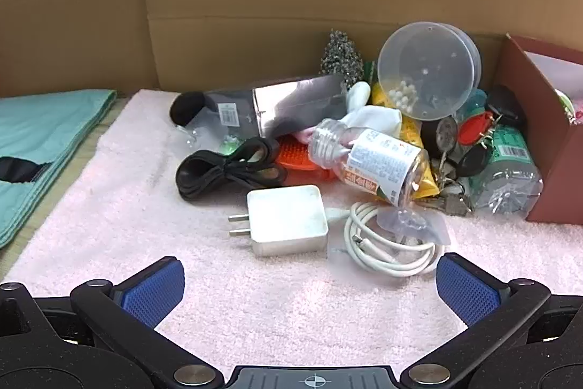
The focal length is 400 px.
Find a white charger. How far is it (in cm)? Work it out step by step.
Position in the image: (288, 220)
Opposite edges: (274, 188), (281, 254)
Size in the image = sqrt((281 - 274)^2 + (254 - 188)^2) = 66 px
Physical size ≈ 4.8 cm
Distance from the camera = focal length * physical size / size in the image = 400 * 4.8 / 66 = 29.1 cm
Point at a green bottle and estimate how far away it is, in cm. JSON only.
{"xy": [507, 167], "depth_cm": 28.2}
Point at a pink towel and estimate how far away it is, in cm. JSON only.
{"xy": [243, 303], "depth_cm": 24.5}
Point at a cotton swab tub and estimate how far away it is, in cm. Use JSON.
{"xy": [430, 70], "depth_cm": 32.3}
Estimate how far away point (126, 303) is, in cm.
9.2
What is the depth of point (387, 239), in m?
0.274
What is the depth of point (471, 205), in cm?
30.7
